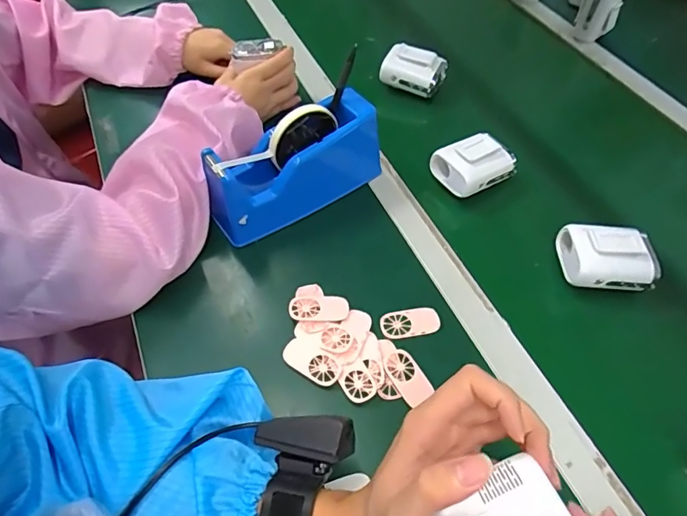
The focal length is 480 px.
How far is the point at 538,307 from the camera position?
56.3 cm

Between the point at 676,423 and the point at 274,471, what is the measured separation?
0.424 meters

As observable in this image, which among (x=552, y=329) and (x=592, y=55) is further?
(x=592, y=55)

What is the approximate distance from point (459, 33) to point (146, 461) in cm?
111.7

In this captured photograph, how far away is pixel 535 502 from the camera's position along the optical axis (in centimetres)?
27.4

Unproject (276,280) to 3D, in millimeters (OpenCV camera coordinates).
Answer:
(-76, 25, 546)

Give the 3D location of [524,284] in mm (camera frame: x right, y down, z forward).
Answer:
(210, 31, 561)

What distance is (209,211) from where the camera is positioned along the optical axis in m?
0.517

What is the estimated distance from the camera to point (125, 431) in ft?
1.150

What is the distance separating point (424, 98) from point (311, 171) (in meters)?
0.287

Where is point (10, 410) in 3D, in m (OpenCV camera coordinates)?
(-0.214, 0.098, 0.312)

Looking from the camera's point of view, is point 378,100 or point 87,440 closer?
point 87,440

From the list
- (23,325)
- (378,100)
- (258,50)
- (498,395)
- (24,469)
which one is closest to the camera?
(498,395)

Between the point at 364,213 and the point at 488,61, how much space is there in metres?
0.721

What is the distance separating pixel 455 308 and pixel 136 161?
0.369 meters

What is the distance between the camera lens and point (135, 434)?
0.348m

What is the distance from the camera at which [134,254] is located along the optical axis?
45.6cm

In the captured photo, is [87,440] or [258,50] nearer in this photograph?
[87,440]

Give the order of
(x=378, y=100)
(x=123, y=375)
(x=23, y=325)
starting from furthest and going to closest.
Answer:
(x=378, y=100)
(x=23, y=325)
(x=123, y=375)

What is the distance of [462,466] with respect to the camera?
0.799 ft

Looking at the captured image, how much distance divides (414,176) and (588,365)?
0.350m

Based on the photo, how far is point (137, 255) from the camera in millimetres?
457

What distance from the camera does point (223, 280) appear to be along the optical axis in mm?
515
